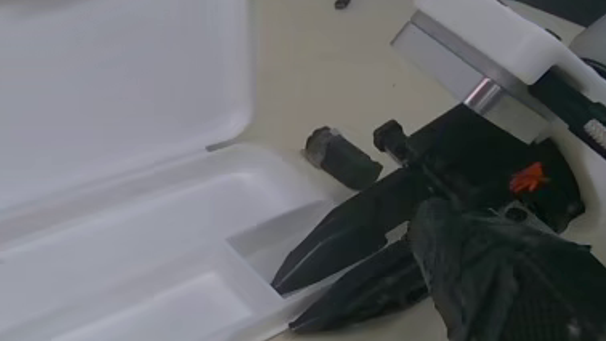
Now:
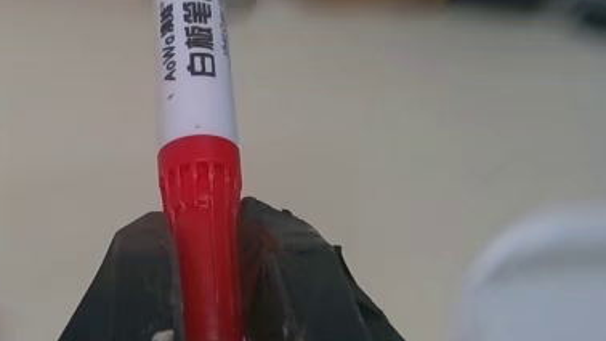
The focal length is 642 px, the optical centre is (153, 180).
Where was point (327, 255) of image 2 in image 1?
on the gripper
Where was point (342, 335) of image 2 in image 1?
on the gripper
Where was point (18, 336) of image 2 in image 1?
out of view
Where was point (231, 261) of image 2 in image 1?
on the gripper
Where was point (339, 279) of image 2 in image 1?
on the gripper
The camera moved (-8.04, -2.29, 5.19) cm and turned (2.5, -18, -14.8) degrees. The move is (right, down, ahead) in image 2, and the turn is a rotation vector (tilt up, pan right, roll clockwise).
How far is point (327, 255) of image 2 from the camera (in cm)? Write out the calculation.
Match in image 1: it moves with the camera, so can't triangulate
Estimated depth: about 7.8 cm
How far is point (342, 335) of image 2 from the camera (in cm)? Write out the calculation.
Match in image 1: it moves with the camera, so can't triangulate
Estimated depth: about 6.6 cm
